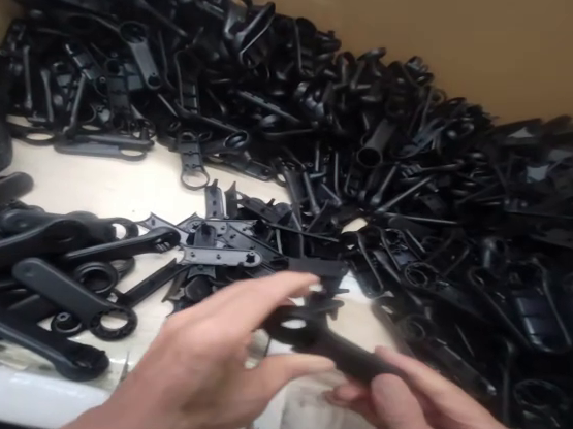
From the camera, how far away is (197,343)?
12.2 centimetres

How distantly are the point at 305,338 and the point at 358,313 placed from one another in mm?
153

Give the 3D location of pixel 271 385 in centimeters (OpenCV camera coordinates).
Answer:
(-0.7, 10.9, 14.1)

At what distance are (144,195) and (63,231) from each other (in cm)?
13.2

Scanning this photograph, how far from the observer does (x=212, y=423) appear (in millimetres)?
116

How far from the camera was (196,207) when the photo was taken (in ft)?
1.13

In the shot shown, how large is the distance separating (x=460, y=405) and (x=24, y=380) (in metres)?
0.24

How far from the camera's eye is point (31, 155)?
321 millimetres

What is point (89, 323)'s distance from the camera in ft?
0.63

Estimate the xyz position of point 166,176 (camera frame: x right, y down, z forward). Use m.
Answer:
(-0.139, -0.059, 0.369)

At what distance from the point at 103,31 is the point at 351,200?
37.7cm

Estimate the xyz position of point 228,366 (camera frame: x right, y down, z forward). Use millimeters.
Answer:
(-25, 89, 128)

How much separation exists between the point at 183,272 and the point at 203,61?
0.32 m

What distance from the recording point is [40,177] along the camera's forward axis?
0.30 m

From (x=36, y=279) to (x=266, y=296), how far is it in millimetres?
155

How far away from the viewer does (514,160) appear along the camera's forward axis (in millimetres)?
508

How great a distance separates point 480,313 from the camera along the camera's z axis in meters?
0.28

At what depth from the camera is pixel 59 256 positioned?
205mm
